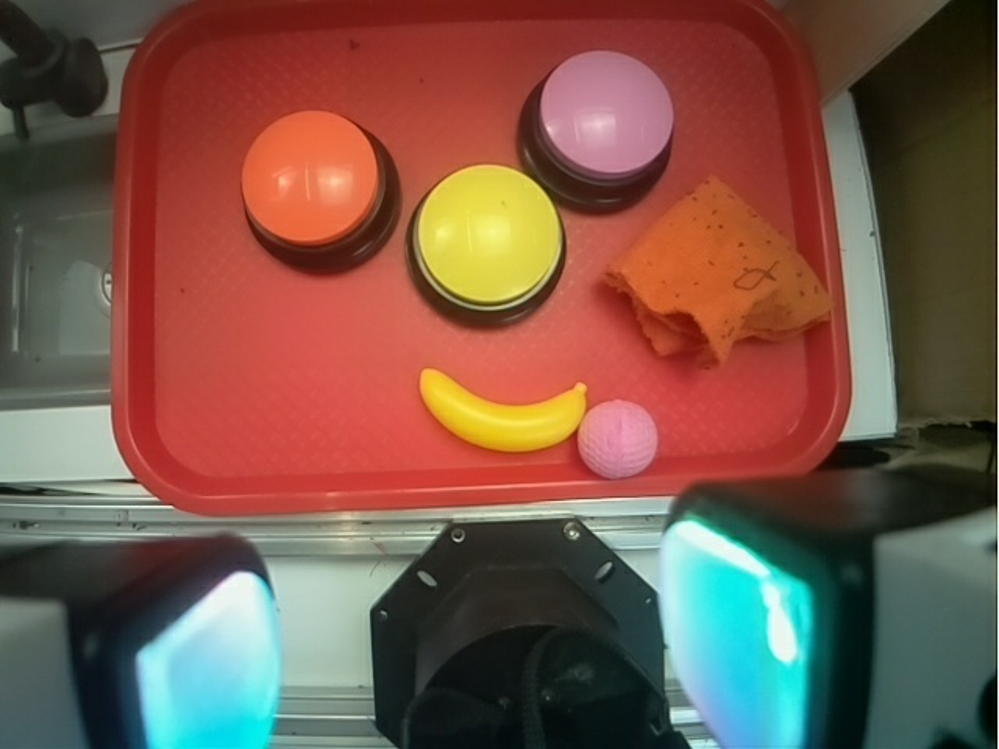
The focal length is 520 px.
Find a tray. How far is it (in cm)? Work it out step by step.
Location: (188, 453)
Edge pixels: (114, 257), (837, 257)
Size in pixels = 837 - 114 = 723 px
True size ≈ 41.1 cm
Distance from the camera = focal length * true size / size in pixels = 520 * 41.1 / 723 = 29.6 cm
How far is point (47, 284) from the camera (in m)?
0.285
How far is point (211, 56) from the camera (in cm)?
29.5
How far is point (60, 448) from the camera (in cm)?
27.9
